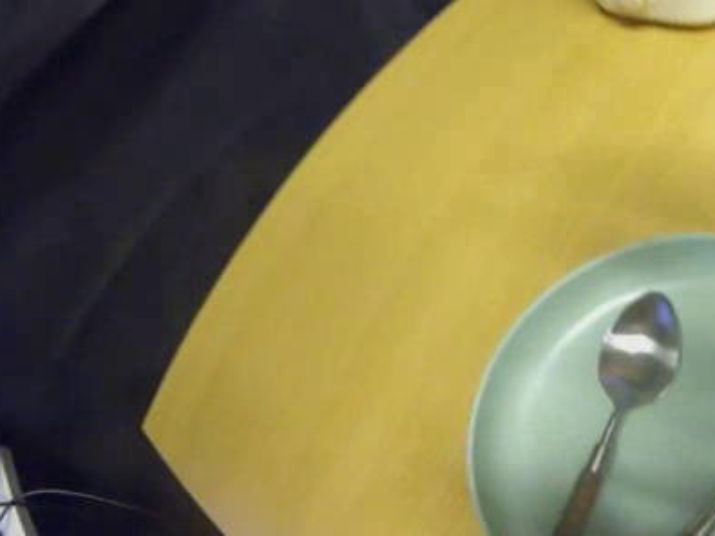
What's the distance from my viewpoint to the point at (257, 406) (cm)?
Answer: That's 43.4 cm.
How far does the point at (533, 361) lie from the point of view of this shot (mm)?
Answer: I'd estimate 282 mm.
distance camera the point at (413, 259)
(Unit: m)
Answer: It's roughly 0.402 m from the lens.
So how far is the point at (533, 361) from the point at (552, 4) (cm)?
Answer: approx 41.6 cm
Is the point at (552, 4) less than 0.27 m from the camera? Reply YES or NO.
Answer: NO.
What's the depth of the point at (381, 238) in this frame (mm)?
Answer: 436 mm.
